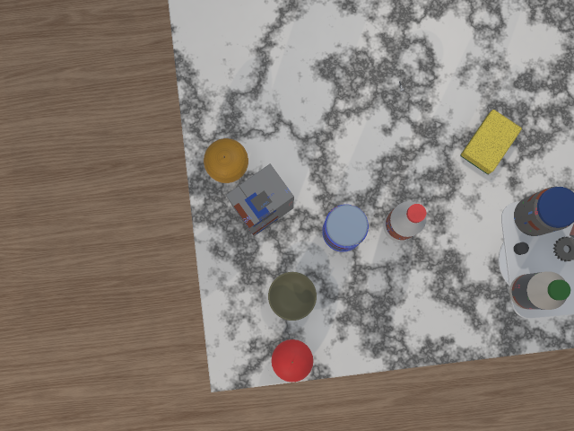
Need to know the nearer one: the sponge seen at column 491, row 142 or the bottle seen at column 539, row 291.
the bottle
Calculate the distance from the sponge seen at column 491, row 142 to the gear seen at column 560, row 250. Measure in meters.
around 0.27 meters
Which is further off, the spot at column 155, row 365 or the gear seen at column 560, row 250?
the spot at column 155, row 365
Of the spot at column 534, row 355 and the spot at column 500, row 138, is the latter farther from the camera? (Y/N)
N
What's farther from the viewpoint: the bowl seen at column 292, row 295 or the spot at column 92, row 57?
the spot at column 92, row 57
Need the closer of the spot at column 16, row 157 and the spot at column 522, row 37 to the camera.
the spot at column 522, row 37
